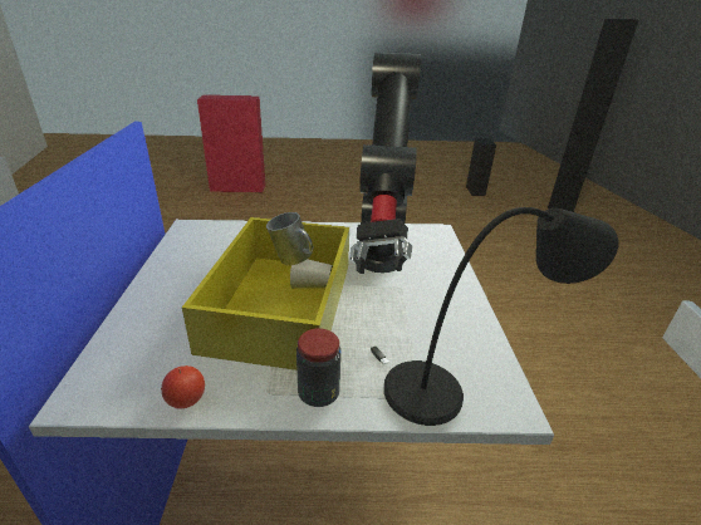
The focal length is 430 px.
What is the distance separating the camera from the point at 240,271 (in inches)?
40.98

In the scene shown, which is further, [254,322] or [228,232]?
[228,232]

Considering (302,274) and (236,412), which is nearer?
(236,412)

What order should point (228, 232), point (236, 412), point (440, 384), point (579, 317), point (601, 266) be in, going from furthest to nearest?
point (579, 317), point (228, 232), point (440, 384), point (236, 412), point (601, 266)

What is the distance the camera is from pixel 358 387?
797 millimetres

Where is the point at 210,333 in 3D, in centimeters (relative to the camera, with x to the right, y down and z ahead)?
(-26.7, 13.4, 80.6)

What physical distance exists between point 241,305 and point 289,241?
0.186 meters

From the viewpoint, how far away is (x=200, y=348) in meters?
0.832

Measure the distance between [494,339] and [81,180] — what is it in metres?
0.950

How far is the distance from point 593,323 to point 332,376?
2.120m

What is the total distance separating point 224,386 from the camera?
2.576 ft

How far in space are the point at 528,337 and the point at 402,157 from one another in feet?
5.613

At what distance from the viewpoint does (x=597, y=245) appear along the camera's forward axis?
2.119 ft

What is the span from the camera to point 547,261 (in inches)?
26.98

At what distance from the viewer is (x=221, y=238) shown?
1246mm

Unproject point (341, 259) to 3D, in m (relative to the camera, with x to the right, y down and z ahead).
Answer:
(-0.023, -0.008, 0.963)

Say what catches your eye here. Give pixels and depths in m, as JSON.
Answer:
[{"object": "mug", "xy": [290, 238], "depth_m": 0.951}, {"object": "cup", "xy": [309, 275], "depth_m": 0.996}, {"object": "jar", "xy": [318, 367], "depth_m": 0.697}]

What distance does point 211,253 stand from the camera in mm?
1173
